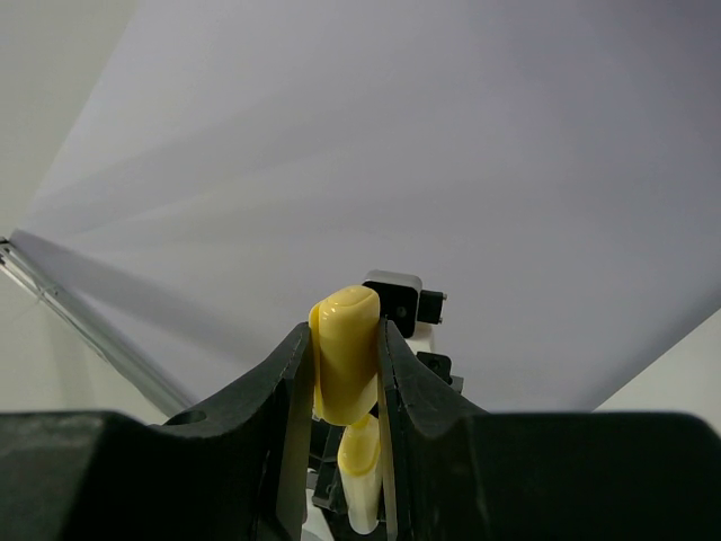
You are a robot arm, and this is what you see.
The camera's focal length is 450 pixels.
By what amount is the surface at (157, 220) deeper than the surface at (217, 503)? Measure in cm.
Compared with the surface at (217, 503), the surface at (157, 220) is farther from the lens by 67.0 cm.
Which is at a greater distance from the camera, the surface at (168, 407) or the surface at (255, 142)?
Of the surface at (168, 407) and the surface at (255, 142), the more distant from the viewpoint is the surface at (168, 407).
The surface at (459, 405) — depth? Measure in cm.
From the viewpoint of this photo, the surface at (459, 405) is 8.1 cm away.
